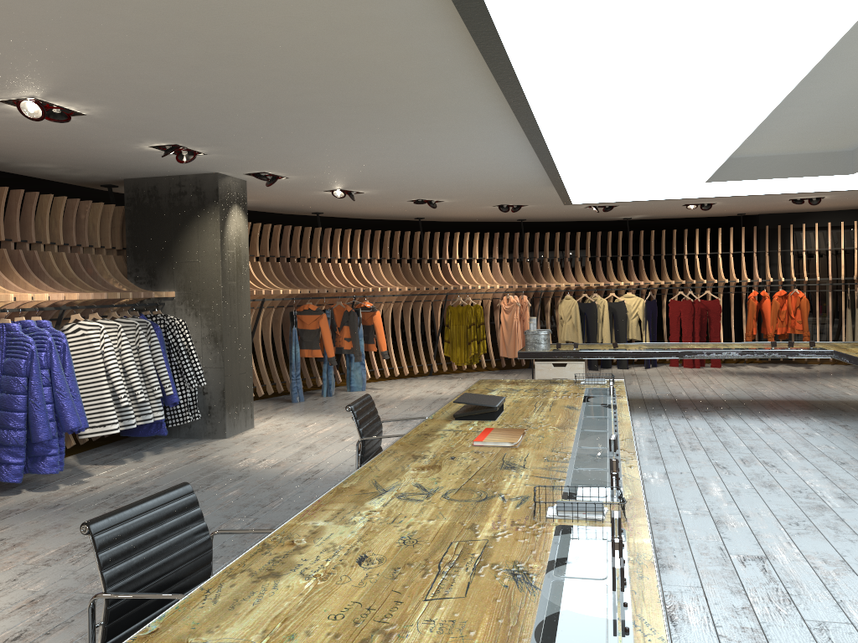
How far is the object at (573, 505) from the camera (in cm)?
247.5
